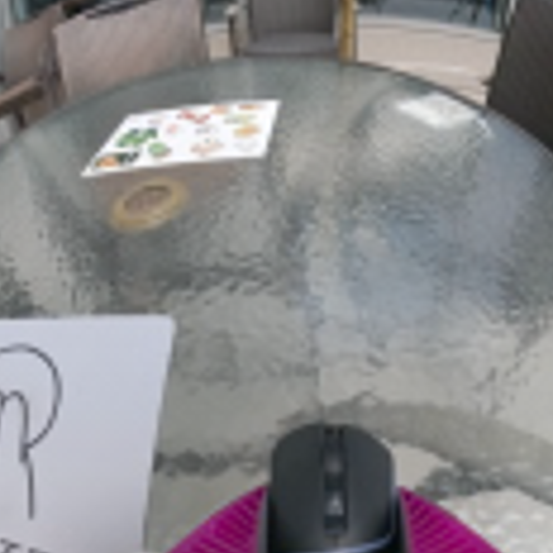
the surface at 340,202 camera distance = 35.2cm.
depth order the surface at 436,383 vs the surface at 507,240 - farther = The surface at 507,240.
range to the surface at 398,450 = 20.1cm.
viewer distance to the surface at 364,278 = 28.9cm.
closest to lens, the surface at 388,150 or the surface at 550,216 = The surface at 550,216.
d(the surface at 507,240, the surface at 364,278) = 13.4cm.
